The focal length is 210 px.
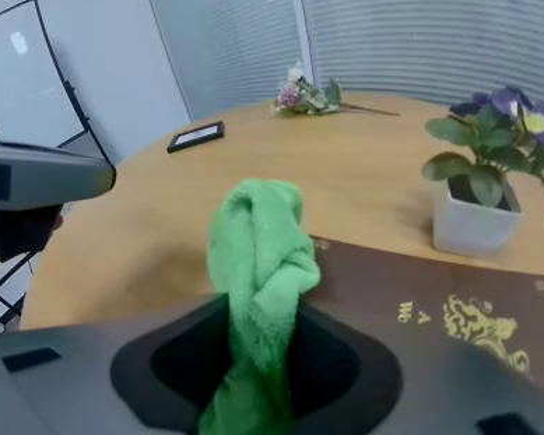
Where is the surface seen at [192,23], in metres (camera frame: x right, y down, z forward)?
(-0.424, -1.023, 0.802)

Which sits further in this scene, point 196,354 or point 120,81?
point 120,81

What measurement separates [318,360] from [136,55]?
1.703 meters

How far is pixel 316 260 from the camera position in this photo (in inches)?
5.82

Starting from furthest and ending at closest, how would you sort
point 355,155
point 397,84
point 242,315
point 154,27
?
1. point 154,27
2. point 397,84
3. point 355,155
4. point 242,315

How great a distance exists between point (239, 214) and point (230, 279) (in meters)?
0.032

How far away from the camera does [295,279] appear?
0.096 metres

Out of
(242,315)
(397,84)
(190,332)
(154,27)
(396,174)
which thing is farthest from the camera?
(154,27)

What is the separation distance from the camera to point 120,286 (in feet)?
0.705

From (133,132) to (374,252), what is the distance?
1619mm

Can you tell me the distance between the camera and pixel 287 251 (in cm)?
9.9

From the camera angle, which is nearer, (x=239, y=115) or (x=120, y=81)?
(x=239, y=115)

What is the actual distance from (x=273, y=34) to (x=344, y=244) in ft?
2.850

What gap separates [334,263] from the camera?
14.4cm

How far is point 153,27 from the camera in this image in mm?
950

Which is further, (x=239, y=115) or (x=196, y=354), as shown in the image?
(x=239, y=115)

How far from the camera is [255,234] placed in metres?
0.100

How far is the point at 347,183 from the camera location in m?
0.274

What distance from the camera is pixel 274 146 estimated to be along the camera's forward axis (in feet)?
1.300

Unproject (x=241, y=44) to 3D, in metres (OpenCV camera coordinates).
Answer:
(-0.133, -0.761, 0.742)

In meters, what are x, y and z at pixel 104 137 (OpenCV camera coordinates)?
(-1.132, -0.508, 1.121)

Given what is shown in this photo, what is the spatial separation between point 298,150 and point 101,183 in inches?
12.51

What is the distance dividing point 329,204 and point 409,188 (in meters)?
0.108
